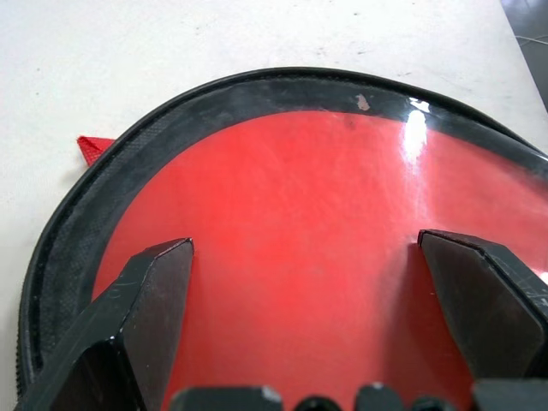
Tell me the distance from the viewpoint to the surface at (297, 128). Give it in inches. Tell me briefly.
From the lens, the surface at (297, 128) is about 5.1 in away.

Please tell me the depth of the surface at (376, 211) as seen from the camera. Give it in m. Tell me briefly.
From the lens, the surface at (376, 211) is about 0.114 m away.

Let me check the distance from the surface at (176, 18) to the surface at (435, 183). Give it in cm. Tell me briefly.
The distance of the surface at (176, 18) from the surface at (435, 183) is about 15.9 cm.

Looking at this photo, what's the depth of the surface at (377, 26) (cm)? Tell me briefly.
In camera coordinates, the surface at (377, 26) has a depth of 18.4 cm.

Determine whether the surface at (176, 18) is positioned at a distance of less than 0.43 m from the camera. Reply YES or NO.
YES.

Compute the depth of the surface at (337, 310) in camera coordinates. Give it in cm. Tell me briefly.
The estimated depth of the surface at (337, 310) from the camera is 9.8 cm.

